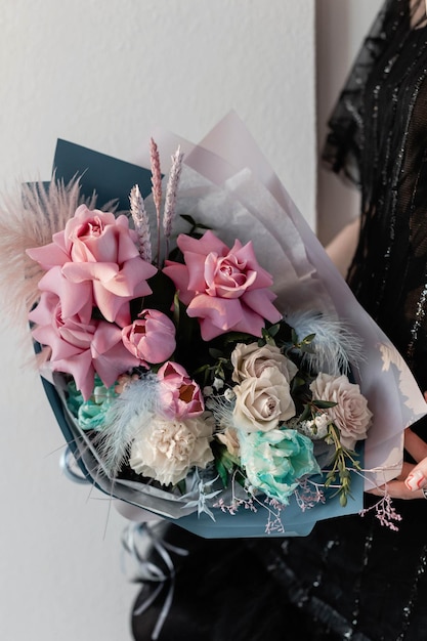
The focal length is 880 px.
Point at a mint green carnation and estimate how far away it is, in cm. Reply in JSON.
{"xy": [276, 461], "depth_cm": 78.9}
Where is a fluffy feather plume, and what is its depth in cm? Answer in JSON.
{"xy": [126, 421], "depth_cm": 82.7}
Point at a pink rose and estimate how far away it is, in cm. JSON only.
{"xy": [99, 260], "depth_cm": 77.3}
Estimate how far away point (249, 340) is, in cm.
85.0
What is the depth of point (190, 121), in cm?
119.1
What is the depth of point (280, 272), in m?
0.93
